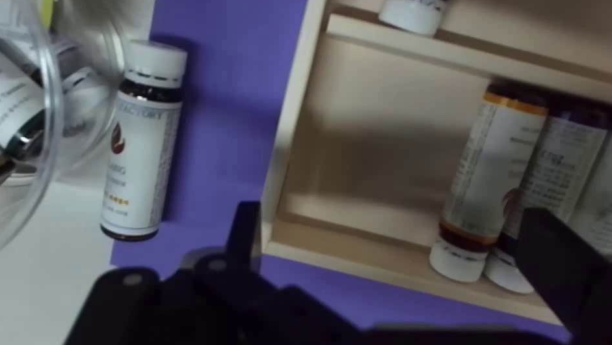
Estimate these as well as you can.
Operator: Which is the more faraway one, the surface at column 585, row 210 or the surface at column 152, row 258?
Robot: The surface at column 152, row 258
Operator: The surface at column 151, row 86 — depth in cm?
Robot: 17.6cm
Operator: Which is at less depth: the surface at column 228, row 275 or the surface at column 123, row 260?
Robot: The surface at column 228, row 275
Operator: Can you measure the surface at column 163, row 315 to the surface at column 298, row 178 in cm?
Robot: 10.3cm
